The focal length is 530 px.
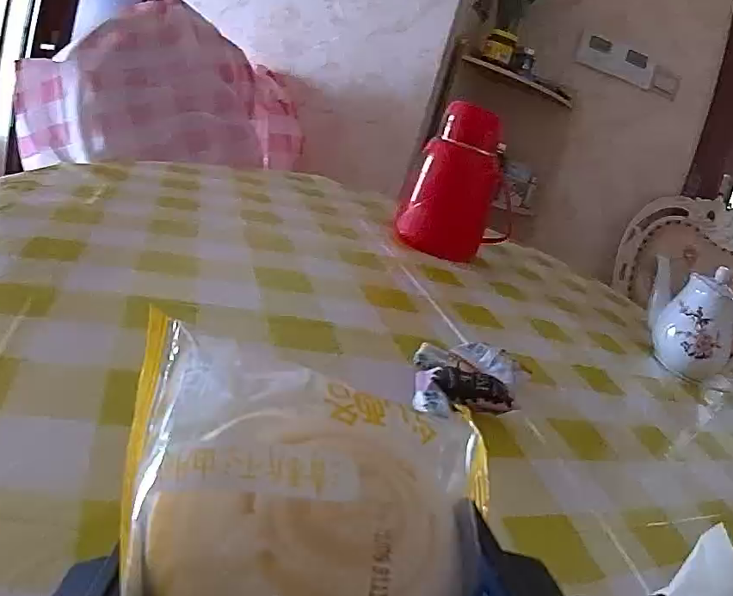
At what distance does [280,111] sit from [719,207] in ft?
4.29

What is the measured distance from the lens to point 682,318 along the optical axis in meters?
0.66

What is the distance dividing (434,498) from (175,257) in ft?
1.49

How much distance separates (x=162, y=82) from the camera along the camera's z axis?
1152mm

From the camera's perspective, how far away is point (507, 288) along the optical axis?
760mm

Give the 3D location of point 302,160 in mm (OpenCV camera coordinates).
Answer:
(-181, -409, 1526)

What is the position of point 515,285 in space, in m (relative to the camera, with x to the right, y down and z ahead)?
(0.226, -0.022, 0.784)

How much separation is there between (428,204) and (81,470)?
2.118ft

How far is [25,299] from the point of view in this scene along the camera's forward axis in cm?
34.4

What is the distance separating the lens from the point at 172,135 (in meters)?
1.17

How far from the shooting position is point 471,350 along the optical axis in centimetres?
44.4

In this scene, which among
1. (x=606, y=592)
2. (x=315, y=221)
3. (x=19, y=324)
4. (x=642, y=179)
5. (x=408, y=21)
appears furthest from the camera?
(x=642, y=179)

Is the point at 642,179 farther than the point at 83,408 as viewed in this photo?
Yes

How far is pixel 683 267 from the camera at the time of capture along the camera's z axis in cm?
132.9

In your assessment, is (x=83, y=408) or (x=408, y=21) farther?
(x=408, y=21)

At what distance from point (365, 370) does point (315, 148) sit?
121.2 cm

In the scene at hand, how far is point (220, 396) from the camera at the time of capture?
96 millimetres

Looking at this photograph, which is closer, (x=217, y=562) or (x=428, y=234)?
(x=217, y=562)

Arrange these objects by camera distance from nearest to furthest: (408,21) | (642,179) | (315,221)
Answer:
(315,221), (408,21), (642,179)

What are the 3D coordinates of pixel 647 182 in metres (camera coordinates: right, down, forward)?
(0.854, -0.374, 1.431)

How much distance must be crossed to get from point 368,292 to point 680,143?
133.8cm

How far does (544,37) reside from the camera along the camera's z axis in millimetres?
1438

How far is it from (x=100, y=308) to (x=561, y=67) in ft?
5.02
